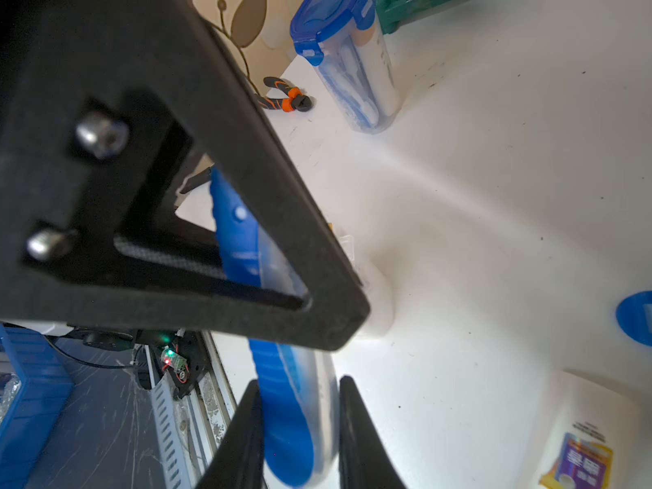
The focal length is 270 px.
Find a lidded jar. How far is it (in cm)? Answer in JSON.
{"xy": [351, 64], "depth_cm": 28.7}
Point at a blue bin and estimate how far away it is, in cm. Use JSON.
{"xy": [5, 382], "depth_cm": 57.1}
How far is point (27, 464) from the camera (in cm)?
49.6
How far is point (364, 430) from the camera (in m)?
0.07
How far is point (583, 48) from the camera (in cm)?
25.7
